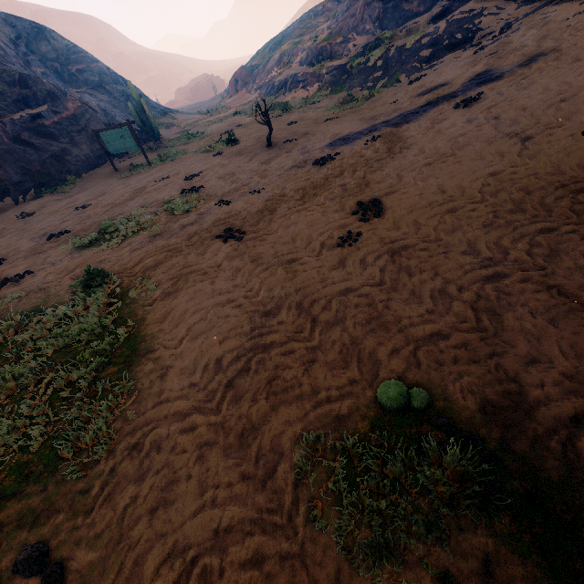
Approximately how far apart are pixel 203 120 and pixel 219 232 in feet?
92.5

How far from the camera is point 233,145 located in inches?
594

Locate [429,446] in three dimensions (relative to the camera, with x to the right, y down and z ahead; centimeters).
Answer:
(113, 128, 241)

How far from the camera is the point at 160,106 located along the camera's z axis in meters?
37.4

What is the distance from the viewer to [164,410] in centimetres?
344

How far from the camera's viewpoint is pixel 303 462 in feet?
8.43

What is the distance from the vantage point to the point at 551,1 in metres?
10.5

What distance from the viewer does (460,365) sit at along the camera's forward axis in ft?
9.96

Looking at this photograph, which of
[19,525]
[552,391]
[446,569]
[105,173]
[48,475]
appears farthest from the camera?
[105,173]

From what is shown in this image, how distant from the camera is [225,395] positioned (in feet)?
11.3

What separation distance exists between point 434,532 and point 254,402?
1921 millimetres

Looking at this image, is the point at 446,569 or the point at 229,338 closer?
the point at 446,569

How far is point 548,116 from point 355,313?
6.59 m

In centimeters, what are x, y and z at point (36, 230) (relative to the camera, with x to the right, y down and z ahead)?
(-940, -227, 1076)

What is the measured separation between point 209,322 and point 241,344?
0.83 meters

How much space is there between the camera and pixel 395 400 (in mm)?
2725

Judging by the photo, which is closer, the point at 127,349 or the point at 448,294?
the point at 448,294

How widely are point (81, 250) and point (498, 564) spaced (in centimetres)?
997

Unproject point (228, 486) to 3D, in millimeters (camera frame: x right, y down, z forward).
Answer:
(-578, 1775, 2660)

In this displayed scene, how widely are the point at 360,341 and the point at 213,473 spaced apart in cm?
209

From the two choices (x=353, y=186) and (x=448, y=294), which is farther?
(x=353, y=186)

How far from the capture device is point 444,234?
492cm

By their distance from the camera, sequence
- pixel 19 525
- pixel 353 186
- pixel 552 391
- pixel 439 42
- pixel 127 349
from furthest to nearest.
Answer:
pixel 439 42
pixel 353 186
pixel 127 349
pixel 19 525
pixel 552 391
